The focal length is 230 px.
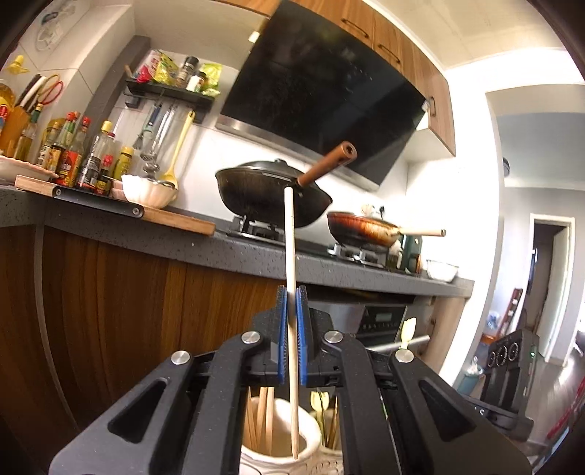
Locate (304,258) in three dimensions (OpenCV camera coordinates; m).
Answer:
(0.024, 0.032, 0.376)

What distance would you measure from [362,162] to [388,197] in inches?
14.71

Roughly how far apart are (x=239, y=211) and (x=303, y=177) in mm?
221

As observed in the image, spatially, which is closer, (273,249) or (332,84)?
(273,249)

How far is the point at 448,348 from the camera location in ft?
2.802

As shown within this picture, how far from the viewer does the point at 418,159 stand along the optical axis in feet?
4.188

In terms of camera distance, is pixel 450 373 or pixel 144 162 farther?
pixel 450 373

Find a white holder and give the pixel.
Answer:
(278, 439)

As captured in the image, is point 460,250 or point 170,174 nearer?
point 170,174

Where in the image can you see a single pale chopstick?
[291,255]

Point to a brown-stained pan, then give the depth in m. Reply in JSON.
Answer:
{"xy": [362, 226], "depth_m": 0.772}

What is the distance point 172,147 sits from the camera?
2.471ft

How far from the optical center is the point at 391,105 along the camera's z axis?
2.838 feet

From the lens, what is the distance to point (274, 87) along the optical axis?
0.737 meters

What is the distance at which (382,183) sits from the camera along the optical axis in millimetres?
1267

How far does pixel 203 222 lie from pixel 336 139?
859 mm

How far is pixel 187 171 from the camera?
805 millimetres

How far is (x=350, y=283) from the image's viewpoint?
427 mm

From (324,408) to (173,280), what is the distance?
279 millimetres

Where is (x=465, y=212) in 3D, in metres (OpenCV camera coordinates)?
(0.972, -0.152, 0.958)

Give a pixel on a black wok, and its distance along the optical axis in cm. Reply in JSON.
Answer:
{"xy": [271, 193], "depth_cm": 53.7}
